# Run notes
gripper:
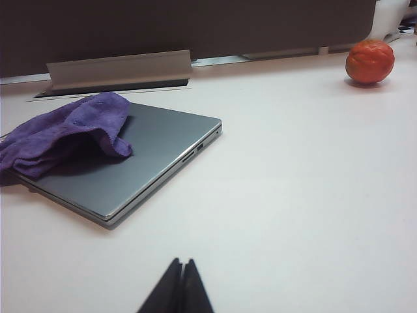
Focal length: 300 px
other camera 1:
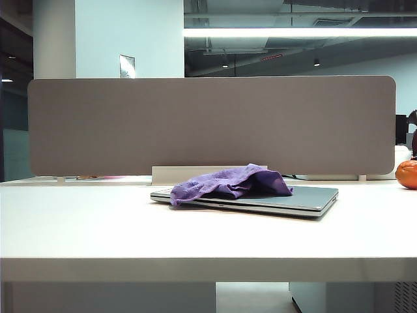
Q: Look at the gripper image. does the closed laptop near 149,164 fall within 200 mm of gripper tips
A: No.
